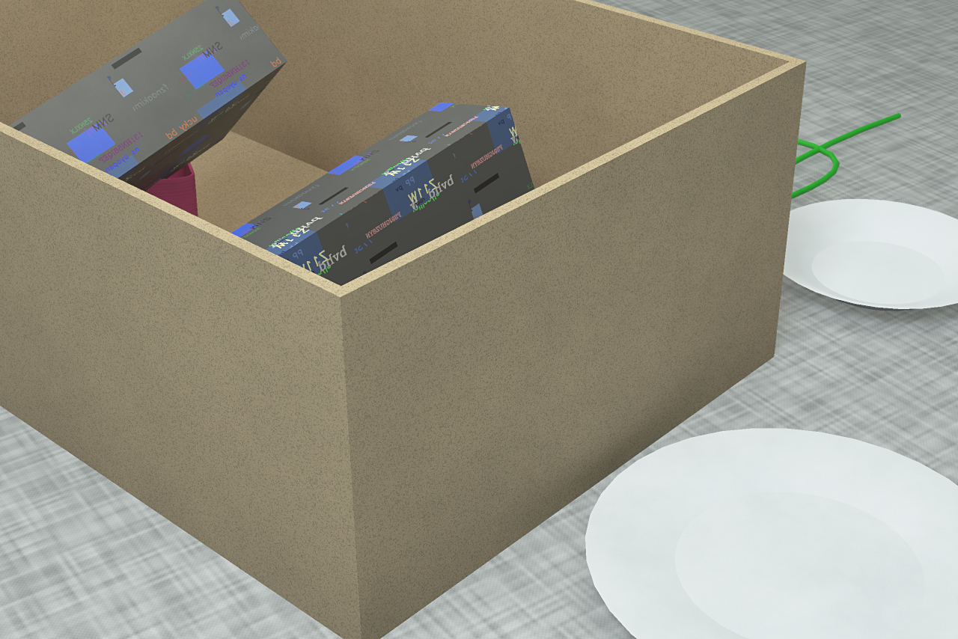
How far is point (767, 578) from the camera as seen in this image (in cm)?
85.7

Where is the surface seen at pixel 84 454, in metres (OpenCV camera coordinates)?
(-0.249, 0.085, 0.958)

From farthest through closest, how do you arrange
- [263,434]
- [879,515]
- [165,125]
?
[165,125]
[879,515]
[263,434]

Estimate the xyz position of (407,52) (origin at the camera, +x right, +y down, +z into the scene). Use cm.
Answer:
(-5.6, -21.0, 119.5)

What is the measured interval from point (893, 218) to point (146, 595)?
26.60 inches

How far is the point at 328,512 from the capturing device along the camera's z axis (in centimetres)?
78.3

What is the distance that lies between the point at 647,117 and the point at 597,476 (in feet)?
0.874

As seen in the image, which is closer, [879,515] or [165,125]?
[879,515]

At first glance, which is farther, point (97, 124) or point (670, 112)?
point (670, 112)

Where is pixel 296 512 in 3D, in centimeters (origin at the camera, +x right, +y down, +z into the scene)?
(-9.7, 10.2, 80.5)

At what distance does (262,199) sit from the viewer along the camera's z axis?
1280 millimetres

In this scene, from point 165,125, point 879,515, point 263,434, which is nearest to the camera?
point 263,434

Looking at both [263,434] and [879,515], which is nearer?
[263,434]

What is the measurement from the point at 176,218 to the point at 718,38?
401mm

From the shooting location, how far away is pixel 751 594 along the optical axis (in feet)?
2.774

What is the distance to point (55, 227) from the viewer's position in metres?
0.867

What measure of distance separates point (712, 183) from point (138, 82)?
373 mm

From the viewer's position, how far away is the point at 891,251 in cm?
119.0

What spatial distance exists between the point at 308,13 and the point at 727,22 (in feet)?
1.889

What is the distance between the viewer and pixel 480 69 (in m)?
1.146

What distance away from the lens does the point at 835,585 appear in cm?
85.1

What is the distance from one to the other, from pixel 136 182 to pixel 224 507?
0.281 meters

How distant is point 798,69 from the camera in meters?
0.950
